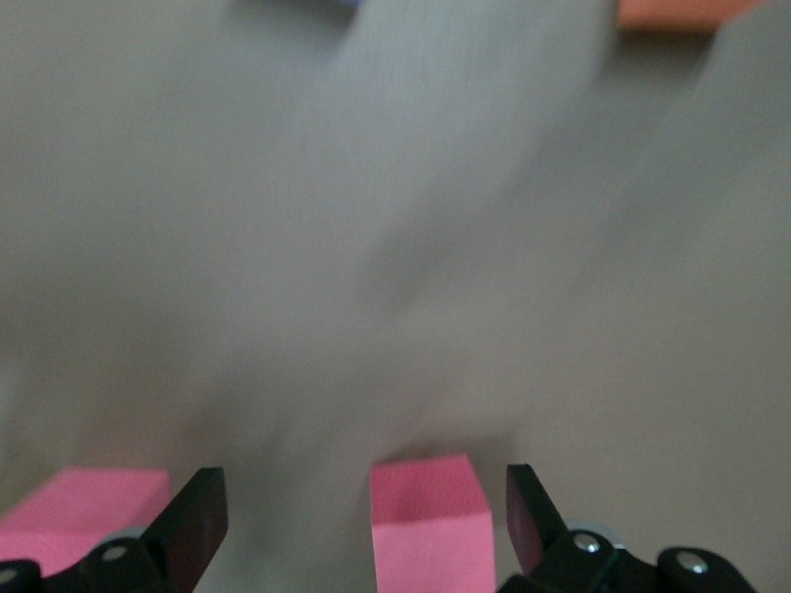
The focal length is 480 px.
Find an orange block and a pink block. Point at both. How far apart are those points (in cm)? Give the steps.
Orange block: pixel (701, 19), depth ~ 25.1 cm
Pink block: pixel (429, 507), depth ~ 23.9 cm
Gap in the image plane ~ 29.1 cm
Depth gap = 25.1 - 23.9 = 1.2 cm
Straight-line distance = sqrt(gap in the image plane**2 + depth gap**2) = sqrt(29.1**2 + 1.2**2) = 29.1 cm
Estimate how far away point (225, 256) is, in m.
0.265
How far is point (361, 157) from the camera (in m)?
0.261
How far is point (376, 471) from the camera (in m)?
0.284
